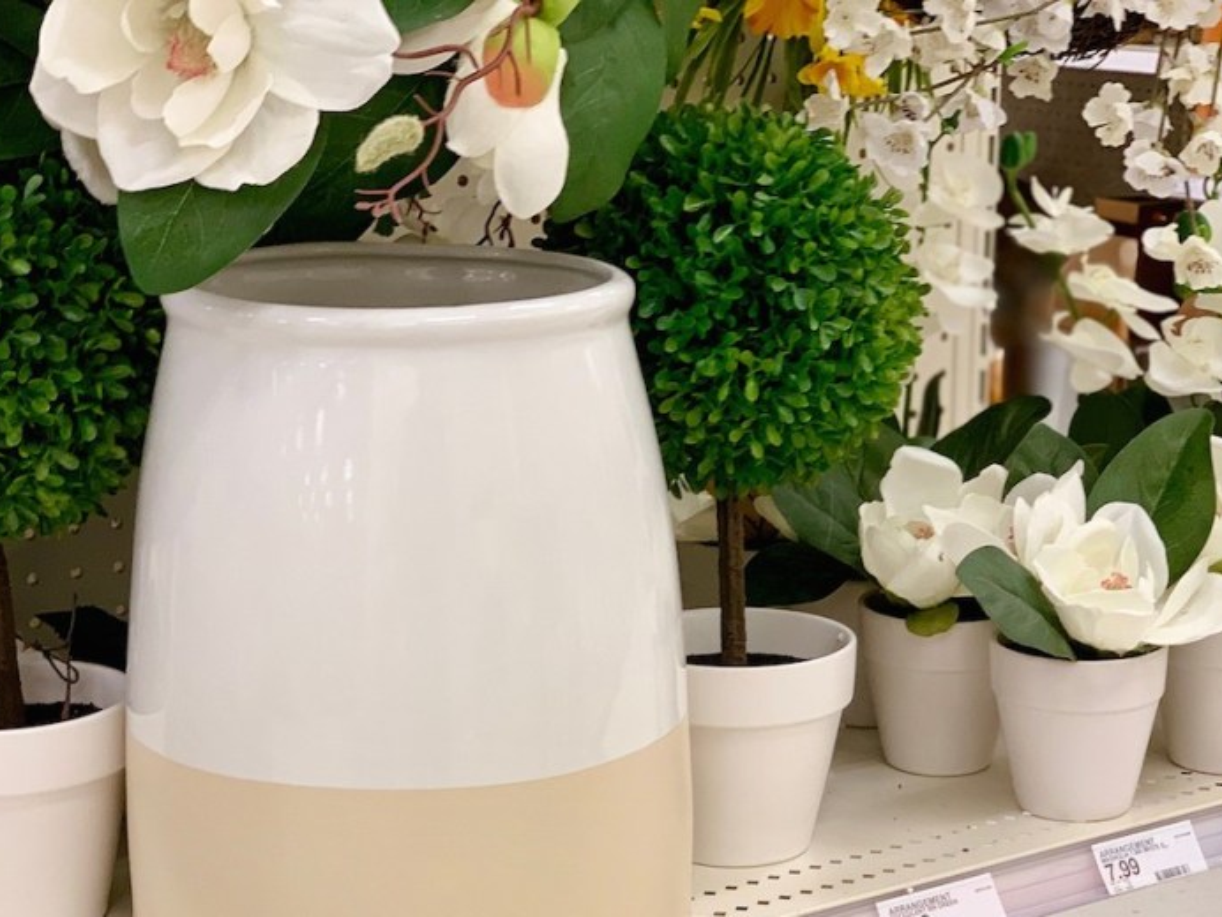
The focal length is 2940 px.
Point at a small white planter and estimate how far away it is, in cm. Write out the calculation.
Location: (765, 735)
Endpoints: (740, 864), (786, 612)
Span in pixels = sqrt((786 - 740)**2 + (864 - 612)**2) = 256 px
Real span ~ 11.6 cm
Distance = focal length * real span / span in pixels = 2940 * 11.6 / 256 = 133.2 cm
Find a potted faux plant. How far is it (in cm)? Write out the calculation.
Location: (760, 417)
Endpoints: (754, 108), (765, 857)
Span in pixels = sqrt((765 - 754)**2 + (857 - 108)**2) = 749 px
Real span ~ 31.9 cm
Distance = focal length * real span / span in pixels = 2940 * 31.9 / 749 = 125.2 cm
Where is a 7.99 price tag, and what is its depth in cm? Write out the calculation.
Location: (1148, 857)
Endpoints: (1095, 868), (1201, 847)
Span in pixels = sqrt((1201 - 1095)**2 + (868 - 847)**2) = 108 px
Real span ~ 5.1 cm
Distance = focal length * real span / span in pixels = 2940 * 5.1 / 108 = 138.8 cm
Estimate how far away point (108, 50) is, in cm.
107.6
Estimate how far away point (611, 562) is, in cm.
115.2
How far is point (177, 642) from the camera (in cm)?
115.4
